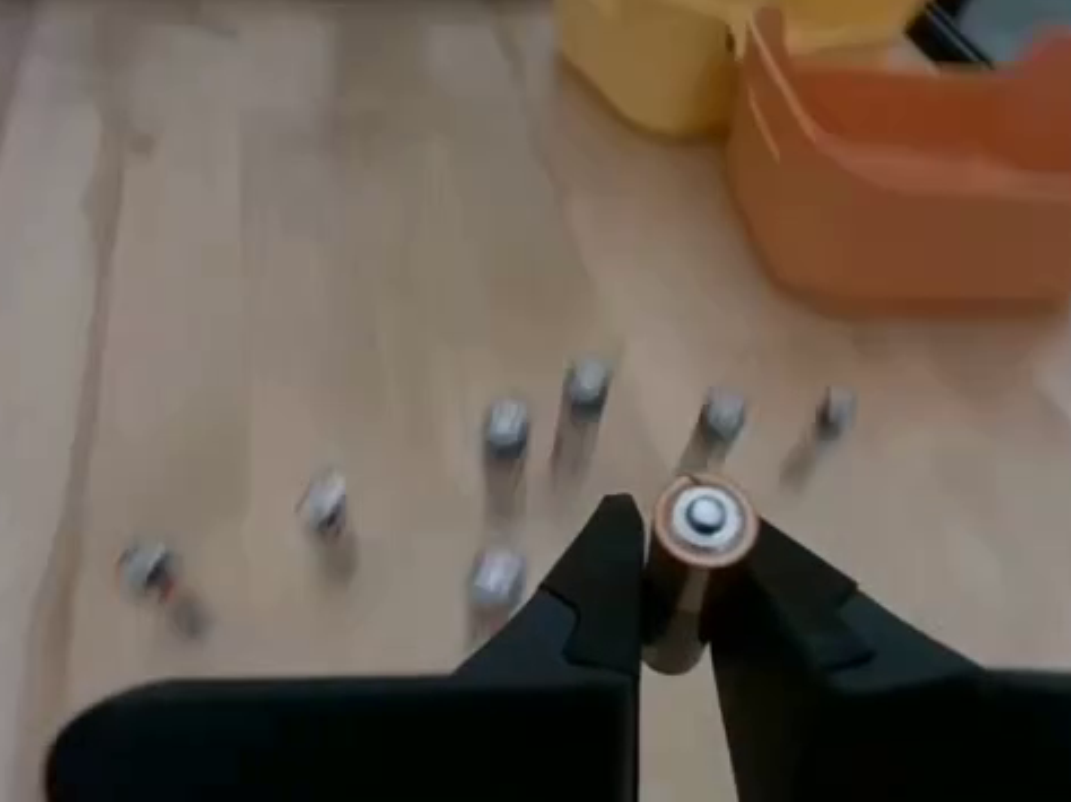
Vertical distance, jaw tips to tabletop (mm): 125
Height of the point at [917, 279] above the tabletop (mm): 19
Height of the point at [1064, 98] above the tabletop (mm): 57
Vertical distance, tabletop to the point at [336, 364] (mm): 0
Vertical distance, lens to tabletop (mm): 220
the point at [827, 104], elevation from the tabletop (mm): 32
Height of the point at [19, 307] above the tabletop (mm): 0
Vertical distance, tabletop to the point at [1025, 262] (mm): 33
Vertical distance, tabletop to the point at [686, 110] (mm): 20
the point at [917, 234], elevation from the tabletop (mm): 46
